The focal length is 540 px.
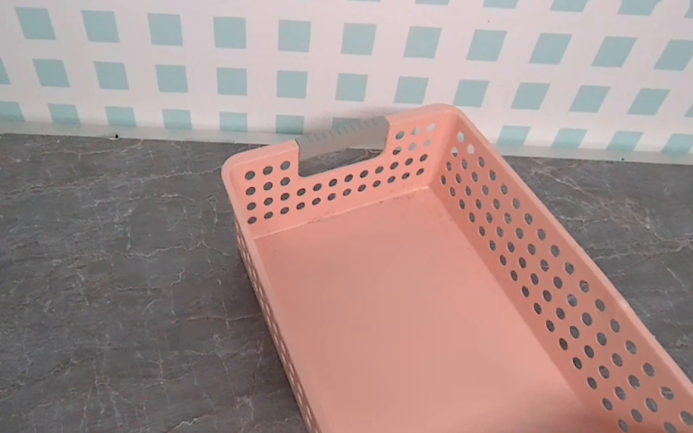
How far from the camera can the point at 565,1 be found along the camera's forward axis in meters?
0.503

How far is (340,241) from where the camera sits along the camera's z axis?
467 millimetres

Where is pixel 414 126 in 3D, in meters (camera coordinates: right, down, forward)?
(0.054, -0.069, 0.458)

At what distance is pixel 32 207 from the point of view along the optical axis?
0.451 meters

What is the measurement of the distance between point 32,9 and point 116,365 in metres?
0.315

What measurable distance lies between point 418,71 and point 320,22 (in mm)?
109

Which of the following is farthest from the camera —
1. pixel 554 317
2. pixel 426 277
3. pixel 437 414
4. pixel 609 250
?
pixel 609 250

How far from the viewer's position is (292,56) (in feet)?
1.699

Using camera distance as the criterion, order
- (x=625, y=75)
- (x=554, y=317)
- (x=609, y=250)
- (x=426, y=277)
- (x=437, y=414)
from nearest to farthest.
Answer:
(x=437, y=414) < (x=554, y=317) < (x=426, y=277) < (x=609, y=250) < (x=625, y=75)

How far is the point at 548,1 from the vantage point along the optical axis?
1.644ft

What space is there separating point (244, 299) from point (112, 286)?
0.108 metres

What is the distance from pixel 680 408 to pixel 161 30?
1.562 feet

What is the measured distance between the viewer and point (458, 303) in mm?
444

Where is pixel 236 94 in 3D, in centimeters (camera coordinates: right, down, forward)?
(-11.4, -11.6, 54.1)

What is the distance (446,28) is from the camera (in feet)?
1.681

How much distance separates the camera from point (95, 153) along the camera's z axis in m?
0.501

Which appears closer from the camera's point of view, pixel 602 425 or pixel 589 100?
pixel 602 425

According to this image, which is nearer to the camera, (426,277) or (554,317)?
(554,317)

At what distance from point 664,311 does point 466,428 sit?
0.205 meters

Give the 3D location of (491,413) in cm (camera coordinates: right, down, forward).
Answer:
(9.9, 12.9, 39.0)

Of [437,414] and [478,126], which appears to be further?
[478,126]

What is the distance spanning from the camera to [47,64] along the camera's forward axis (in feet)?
1.642

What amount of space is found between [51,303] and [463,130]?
357mm
